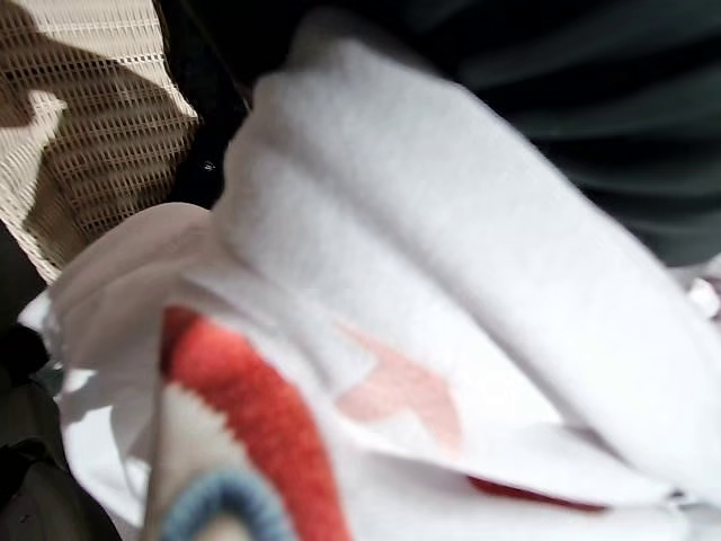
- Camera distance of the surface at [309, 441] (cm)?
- 6.7cm
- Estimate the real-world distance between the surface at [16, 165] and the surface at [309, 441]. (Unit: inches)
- 16.1in
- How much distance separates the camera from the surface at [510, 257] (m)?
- 0.066m
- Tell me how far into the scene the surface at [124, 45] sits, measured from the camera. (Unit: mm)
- 358mm
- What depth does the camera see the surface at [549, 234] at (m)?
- 0.065m
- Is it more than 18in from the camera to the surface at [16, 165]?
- no
